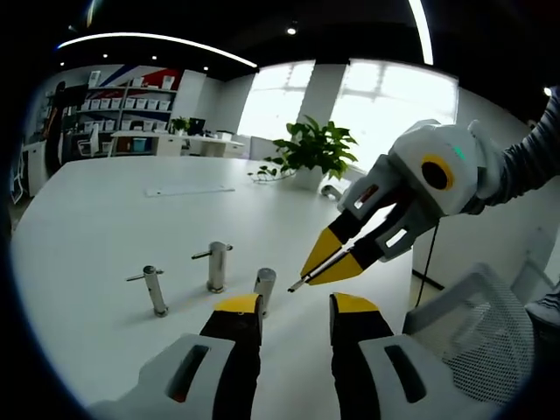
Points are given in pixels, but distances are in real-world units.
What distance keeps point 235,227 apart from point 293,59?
4366 mm

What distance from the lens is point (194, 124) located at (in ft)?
9.828

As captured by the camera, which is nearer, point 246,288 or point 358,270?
point 358,270

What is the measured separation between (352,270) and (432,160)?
103 mm

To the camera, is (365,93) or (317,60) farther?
(317,60)

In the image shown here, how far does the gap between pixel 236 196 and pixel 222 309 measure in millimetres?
494

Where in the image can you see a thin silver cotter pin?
(298, 284)

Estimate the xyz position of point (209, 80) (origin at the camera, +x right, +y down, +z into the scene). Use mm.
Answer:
(-2493, -4095, 4161)

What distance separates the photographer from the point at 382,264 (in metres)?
0.391

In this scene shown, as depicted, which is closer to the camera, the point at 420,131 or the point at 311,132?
the point at 420,131

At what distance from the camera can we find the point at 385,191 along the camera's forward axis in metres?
0.141

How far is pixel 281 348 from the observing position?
0.156m

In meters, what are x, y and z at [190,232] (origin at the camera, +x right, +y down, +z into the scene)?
(-0.184, 0.033, 0.302)

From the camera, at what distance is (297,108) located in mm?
3165

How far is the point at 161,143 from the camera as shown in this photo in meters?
2.092

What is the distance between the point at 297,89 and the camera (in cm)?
310.8

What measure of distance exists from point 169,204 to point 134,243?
0.568ft

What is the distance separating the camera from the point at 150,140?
3322mm
